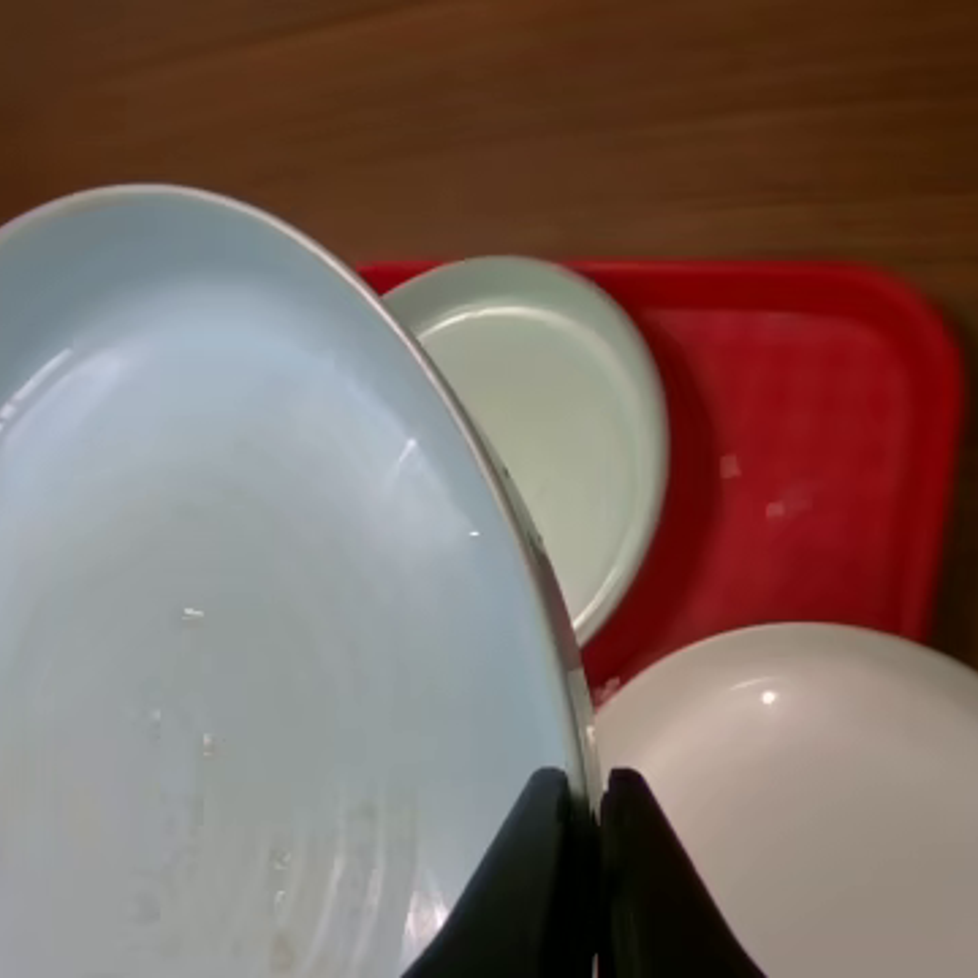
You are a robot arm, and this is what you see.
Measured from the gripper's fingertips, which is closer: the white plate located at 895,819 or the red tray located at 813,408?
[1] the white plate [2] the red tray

1

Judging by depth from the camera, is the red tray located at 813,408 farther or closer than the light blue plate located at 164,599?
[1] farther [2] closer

1

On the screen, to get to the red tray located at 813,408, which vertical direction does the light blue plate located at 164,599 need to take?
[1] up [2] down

1

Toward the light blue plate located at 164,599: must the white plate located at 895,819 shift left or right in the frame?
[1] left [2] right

1

